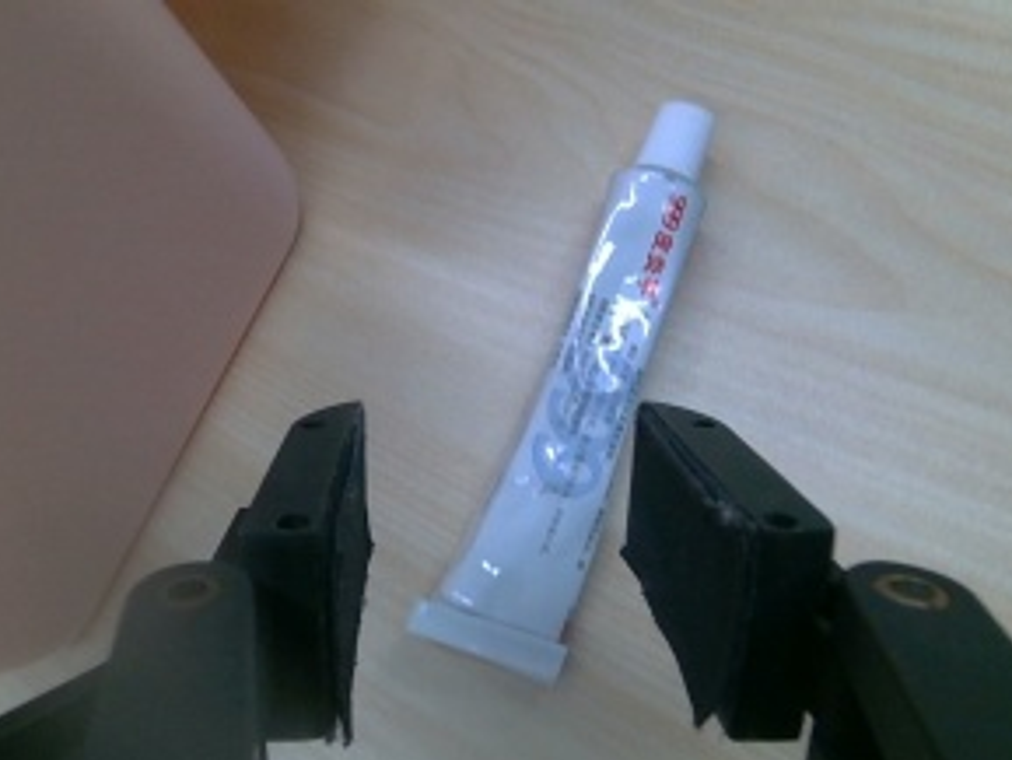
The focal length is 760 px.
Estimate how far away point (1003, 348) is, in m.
0.16
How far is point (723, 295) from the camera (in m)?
0.17
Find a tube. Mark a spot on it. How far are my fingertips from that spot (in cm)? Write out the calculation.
Where the fingertips would meet: pixel (493, 464), depth: about 11.2 cm
Tube: pixel (593, 376), depth: about 16.2 cm
Ahead = object depth - fingertip depth = 16.2 - 11.2 = 5.0 cm
Right of the fingertips: about 2.5 cm
Down from the fingertips: about -1.6 cm
Total distance = sqrt(ahead^2 + right^2 + down^2) = sqrt(5.0^2 + 2.5^2 + (-1.6)^2) = 5.8 cm
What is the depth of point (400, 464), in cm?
18.6
